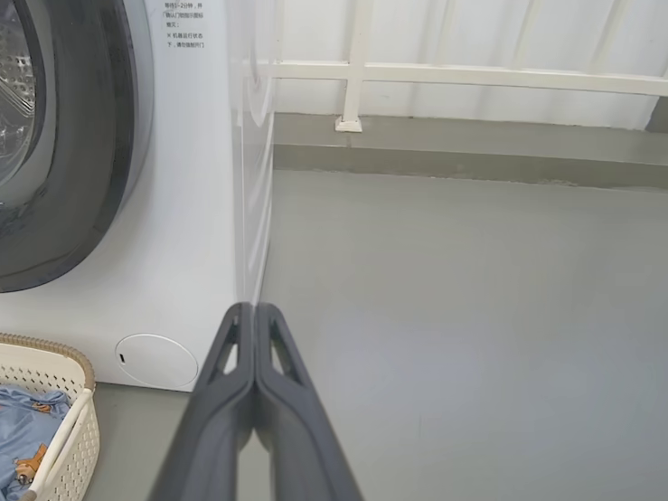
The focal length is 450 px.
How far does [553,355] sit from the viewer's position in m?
0.743

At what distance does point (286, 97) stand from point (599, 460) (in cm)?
101.3

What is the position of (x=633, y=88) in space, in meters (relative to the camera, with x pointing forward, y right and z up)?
(1.209, 0.707, 0.390)

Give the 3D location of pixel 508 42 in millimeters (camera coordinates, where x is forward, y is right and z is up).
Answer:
(1164, 412, 501)

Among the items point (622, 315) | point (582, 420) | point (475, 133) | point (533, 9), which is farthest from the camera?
point (475, 133)

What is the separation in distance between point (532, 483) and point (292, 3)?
1.047 meters

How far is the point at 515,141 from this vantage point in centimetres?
124.9

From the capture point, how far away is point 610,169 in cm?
120.5

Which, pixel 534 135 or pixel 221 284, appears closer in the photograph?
pixel 221 284

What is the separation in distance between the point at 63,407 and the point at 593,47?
134.1cm

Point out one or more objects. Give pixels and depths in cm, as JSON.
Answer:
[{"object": "white railing", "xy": [520, 79], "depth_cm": 118.1}, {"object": "low kerb", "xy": [520, 154], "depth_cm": 118.6}]

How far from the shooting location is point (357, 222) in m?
0.995

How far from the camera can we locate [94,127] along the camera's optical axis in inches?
12.17

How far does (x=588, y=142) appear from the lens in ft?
4.183

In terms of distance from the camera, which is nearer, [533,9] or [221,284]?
[221,284]

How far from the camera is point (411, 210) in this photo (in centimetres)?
106.3

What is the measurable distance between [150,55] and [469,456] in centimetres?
56.5

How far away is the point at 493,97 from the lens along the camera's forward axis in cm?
131.7
